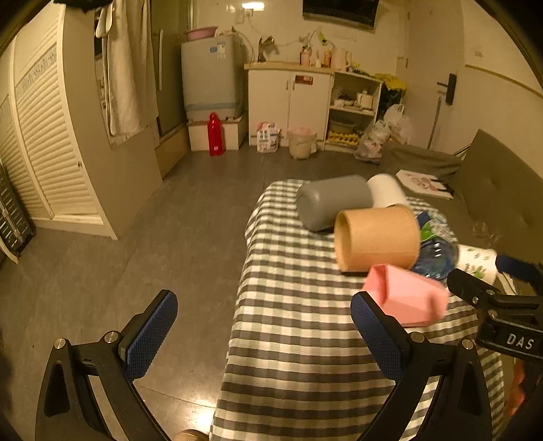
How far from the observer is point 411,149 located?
934mm

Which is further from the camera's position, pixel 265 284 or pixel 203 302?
pixel 203 302

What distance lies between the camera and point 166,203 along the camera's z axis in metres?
1.19

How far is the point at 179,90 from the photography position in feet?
4.78

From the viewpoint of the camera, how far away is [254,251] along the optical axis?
27.2 centimetres

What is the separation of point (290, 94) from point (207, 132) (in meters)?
0.81

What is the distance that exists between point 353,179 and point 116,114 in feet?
3.72

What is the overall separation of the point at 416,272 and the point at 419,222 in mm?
84

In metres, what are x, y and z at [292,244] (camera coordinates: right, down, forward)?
(0.029, 0.032, 0.284)

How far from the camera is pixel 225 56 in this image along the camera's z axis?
1.29m

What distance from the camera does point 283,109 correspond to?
1.68 m

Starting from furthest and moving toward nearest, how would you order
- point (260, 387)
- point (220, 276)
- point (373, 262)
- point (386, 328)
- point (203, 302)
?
point (220, 276) → point (203, 302) → point (373, 262) → point (260, 387) → point (386, 328)

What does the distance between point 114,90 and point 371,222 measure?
3.961 feet

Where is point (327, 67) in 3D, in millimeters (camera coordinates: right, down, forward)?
(529, -1422, 1526)

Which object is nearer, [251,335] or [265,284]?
[251,335]

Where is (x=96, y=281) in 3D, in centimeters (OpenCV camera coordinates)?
(-83.8, 27.9, 72.1)

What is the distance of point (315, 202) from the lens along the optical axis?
27.1 centimetres

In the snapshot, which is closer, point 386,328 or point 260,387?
point 386,328

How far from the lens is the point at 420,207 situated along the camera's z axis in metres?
0.38

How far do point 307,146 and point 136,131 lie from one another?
1.24 metres

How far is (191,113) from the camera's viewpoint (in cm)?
161.8

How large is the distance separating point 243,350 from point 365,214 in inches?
7.58

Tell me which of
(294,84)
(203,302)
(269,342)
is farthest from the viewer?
(294,84)
